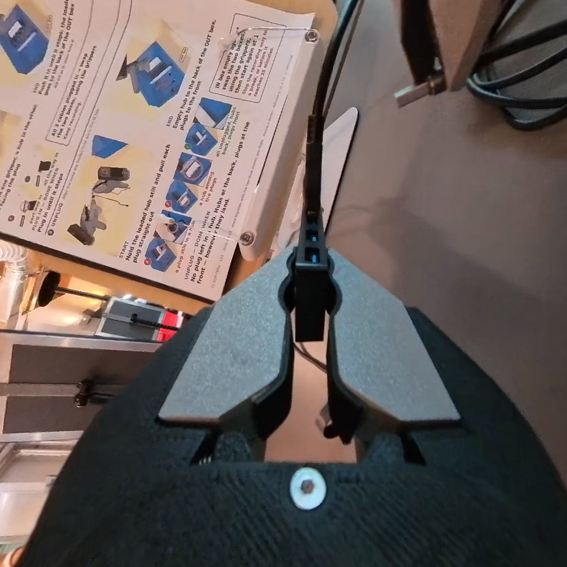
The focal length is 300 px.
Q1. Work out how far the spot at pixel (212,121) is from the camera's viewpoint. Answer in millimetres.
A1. Close to 291 mm.

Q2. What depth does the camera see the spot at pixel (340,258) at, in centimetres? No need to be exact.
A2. Its depth is about 12 cm.

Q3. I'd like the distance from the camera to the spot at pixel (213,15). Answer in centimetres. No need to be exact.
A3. 30 cm or so.

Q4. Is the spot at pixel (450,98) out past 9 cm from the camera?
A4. yes

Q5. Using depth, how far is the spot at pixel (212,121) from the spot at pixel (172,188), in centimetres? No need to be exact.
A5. That's roughly 7 cm.

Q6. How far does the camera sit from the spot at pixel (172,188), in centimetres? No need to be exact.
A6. That's 29 cm.

